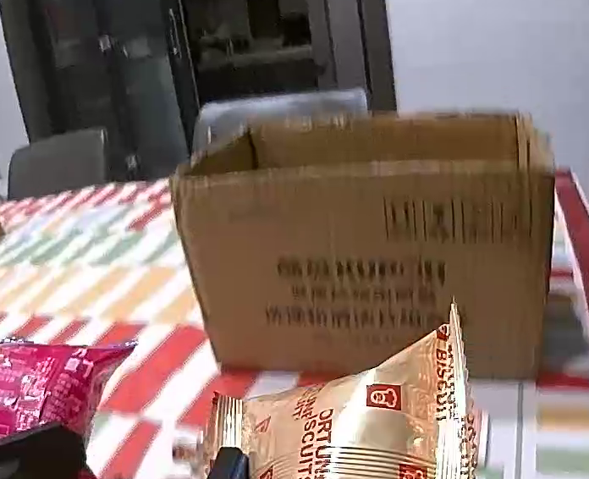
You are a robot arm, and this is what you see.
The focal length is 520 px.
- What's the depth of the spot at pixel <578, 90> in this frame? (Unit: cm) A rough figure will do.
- About 128 cm from the camera.
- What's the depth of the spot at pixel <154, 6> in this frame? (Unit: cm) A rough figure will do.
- About 174 cm from the camera.
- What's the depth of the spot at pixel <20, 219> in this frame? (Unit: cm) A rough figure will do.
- About 94 cm from the camera.
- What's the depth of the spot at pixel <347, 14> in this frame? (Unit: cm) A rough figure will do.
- About 155 cm from the camera.
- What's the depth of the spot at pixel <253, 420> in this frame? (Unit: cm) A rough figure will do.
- About 12 cm from the camera.
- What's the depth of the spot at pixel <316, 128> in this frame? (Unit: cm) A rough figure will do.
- About 43 cm from the camera.
